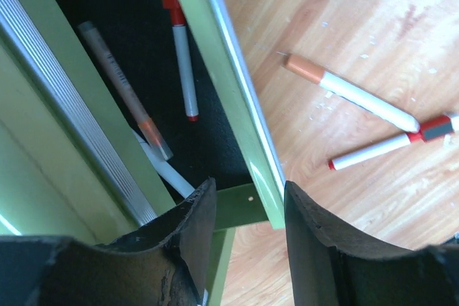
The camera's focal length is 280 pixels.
Query: Estimate the left/right move needed to align the gripper with the white marker at column 299, row 65.
Result: Right 3.8 cm.
Query: Left or right of the claw is the red-and-white marker at column 443, row 125?
Result: Right.
Query: How far to go forward till I'm level with the red-and-white marker at column 443, row 125?
Result: ~8.1 cm.
Query: tcp to the white marker at column 299, row 65 along the approach axis, how far
Result: ~11.1 cm.
